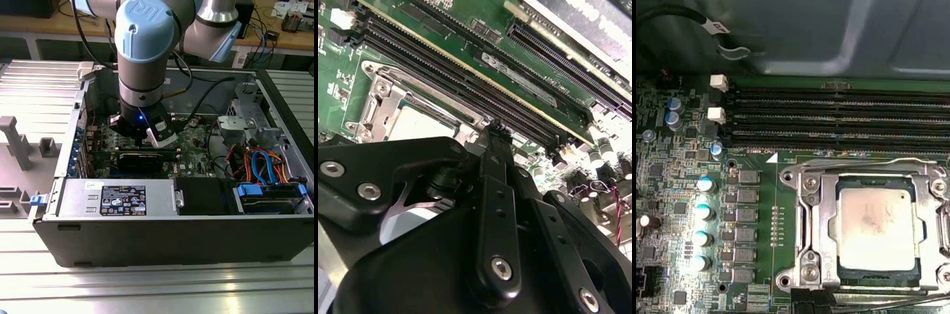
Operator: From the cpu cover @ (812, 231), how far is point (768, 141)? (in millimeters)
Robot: 56 millimetres
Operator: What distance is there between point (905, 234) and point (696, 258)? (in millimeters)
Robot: 108 millimetres
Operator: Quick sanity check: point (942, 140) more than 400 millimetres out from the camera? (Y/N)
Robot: N
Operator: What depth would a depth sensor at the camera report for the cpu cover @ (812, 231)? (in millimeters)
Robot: 187 millimetres
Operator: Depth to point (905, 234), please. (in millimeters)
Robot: 184 millimetres
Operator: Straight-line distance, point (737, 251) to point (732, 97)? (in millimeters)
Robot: 85 millimetres
